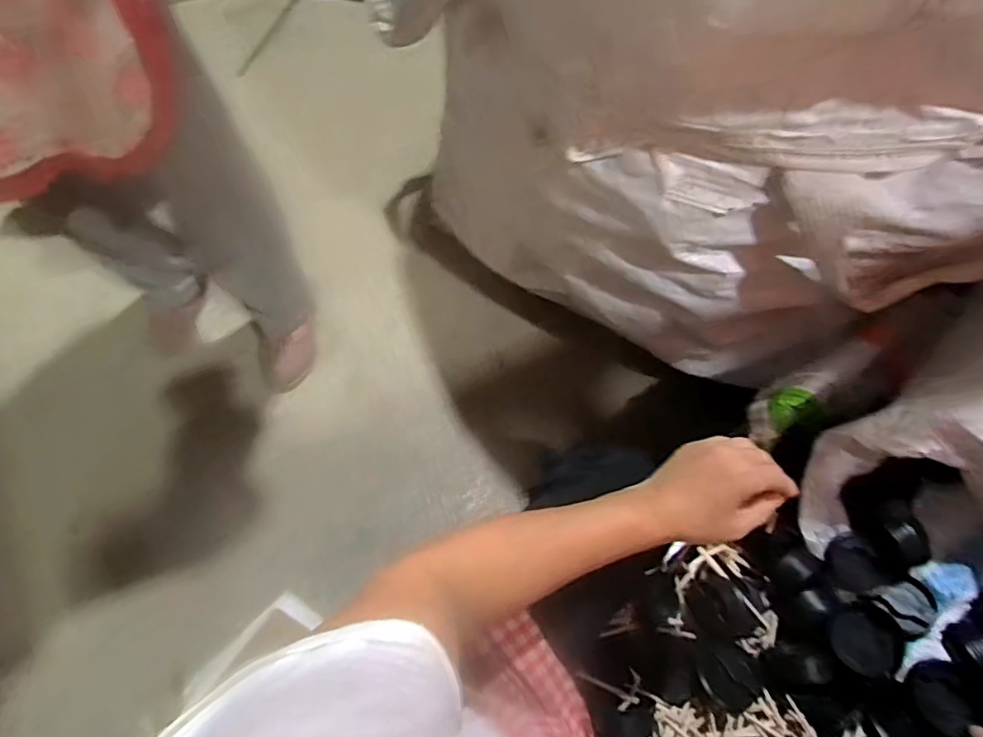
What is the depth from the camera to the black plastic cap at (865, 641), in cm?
67.1
